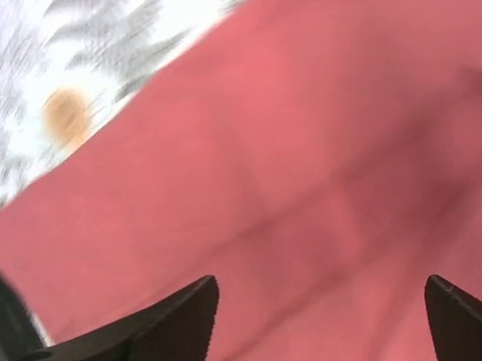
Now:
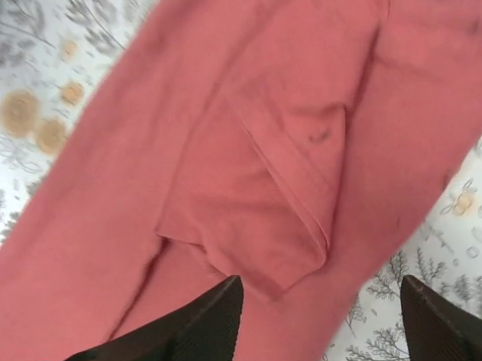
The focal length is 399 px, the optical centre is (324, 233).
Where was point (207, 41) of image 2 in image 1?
out of view
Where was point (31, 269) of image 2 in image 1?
[257, 56]
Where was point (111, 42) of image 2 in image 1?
out of view
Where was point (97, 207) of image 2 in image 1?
[381, 1]
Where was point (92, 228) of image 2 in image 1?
[364, 27]
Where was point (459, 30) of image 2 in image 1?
out of view
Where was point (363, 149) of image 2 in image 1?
out of view
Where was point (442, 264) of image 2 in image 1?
out of view
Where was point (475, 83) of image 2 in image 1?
out of view
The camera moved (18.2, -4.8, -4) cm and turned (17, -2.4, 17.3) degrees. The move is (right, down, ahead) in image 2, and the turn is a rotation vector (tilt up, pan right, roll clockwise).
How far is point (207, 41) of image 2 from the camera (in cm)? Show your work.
In image 1: out of view, so can't triangulate
Estimated depth ≈ 27.9 cm
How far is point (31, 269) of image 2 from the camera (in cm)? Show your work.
In image 1: (257, 56)
Lens distortion: small
Without the rotation = (257, 56) rotated by (-17, 2.4, -17.3) degrees = (250, 206)
Parallax in x = 250 − 31 = 219 px
Pixels from centre = 250 − 324 = -74 px
Depth = (focal length × move right − pixels from centre × move ahead) ÷ parallax = (399 × 18.2 − (-74) × (-4)) ÷ 219 = (7261.8 − 296) ÷ 219 = 6965.8 ÷ 219 = 31.8 cm
